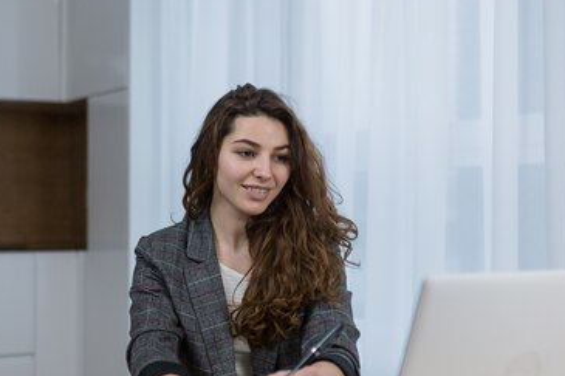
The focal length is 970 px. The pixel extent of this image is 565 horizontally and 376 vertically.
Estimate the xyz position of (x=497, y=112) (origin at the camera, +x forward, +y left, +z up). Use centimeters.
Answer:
(221, -48, 17)

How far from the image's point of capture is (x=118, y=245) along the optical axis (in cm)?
370

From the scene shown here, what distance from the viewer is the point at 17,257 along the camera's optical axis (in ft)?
12.8

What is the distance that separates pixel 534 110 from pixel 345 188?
68 centimetres

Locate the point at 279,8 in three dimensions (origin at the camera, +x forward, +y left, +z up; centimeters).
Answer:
(302, 1, 56)

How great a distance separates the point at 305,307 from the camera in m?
1.95

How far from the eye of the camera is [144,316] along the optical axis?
73.5 inches

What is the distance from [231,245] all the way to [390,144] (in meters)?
0.71

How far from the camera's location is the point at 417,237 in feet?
8.03

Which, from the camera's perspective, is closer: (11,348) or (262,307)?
(262,307)

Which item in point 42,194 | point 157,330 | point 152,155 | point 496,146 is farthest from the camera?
point 42,194

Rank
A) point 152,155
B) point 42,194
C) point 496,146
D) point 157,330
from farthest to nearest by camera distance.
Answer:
point 42,194, point 152,155, point 496,146, point 157,330

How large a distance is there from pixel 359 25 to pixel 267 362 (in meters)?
1.10

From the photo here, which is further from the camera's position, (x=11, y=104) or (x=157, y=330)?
(x=11, y=104)

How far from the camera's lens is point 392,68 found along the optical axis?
252cm

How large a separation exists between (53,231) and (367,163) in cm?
221

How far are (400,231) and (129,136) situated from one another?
1425 millimetres

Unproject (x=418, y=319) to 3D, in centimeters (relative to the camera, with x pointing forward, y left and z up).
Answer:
(112, -16, -15)

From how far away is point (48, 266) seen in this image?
3991 millimetres

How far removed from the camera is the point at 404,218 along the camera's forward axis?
2.51 meters

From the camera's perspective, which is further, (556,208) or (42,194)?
(42,194)

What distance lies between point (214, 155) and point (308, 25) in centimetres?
97

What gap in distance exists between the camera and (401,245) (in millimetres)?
2515
